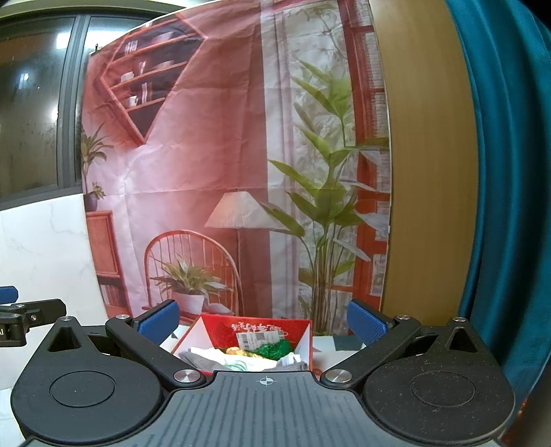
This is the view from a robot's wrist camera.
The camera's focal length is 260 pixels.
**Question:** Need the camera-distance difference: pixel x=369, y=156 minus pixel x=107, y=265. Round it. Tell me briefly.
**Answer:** -31 cm, approximately.

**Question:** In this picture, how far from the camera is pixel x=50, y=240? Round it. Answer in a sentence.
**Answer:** That's 104 cm.

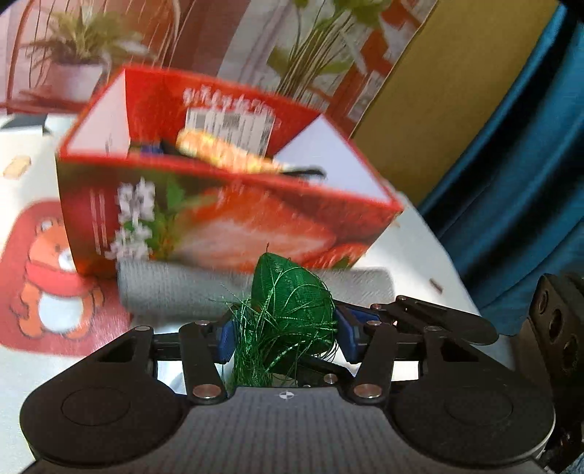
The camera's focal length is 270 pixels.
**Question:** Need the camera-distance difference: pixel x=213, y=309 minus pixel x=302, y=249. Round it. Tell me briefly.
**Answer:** -5 cm, approximately.

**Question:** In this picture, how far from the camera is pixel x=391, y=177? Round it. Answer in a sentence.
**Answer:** That's 80 cm.

